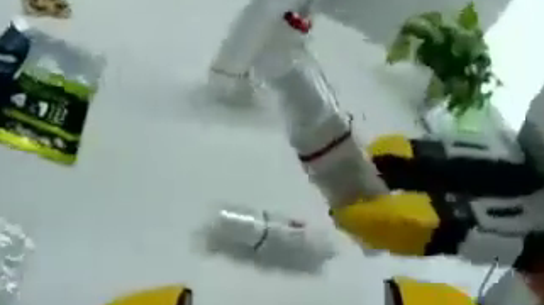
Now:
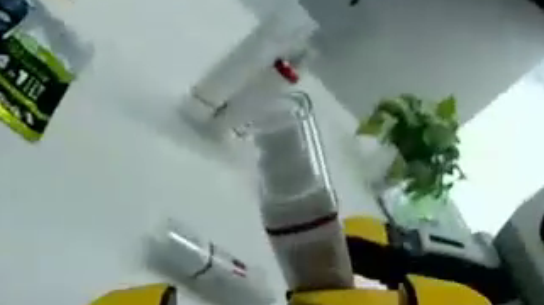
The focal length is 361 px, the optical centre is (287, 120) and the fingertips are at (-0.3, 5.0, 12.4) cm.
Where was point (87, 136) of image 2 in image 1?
[120, 144]
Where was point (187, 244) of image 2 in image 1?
[241, 219]
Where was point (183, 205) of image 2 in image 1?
[230, 183]
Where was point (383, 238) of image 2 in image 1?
[408, 151]
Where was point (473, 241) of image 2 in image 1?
[498, 140]
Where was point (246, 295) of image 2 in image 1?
[307, 253]
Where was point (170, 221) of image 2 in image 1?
[220, 202]
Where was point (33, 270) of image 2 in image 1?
[99, 284]
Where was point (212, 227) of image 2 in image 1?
[262, 196]
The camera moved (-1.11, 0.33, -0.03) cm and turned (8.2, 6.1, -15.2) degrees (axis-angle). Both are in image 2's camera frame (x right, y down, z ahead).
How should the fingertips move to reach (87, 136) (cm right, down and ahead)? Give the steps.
Match in image 1: (120, 144)
Lens distortion: too large to triangulate
Depth by eye ≈ 26.1 cm
Right of the camera ≈ -16.3 cm
Down from the camera ≈ 1.3 cm
From the fingertips = (right, down, depth) - fingertips = (-16.3, 1.3, 26.1) - (-0.3, 5.0, 12.4) = (-16.0, -3.7, 13.7) cm
Between the fingers? no
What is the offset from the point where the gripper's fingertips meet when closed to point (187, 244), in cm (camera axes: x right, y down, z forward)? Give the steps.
Match in image 1: (241, 219)
Lens distortion: too large to triangulate
Depth by eye ≈ 24.9 cm
Right of the camera ≈ -7.4 cm
Down from the camera ≈ 9.2 cm
From the fingertips = (right, down, depth) - fingertips = (-7.4, 9.2, 24.9) - (-0.3, 5.0, 12.4) = (-7.1, 4.2, 12.5) cm
Between the fingers? no
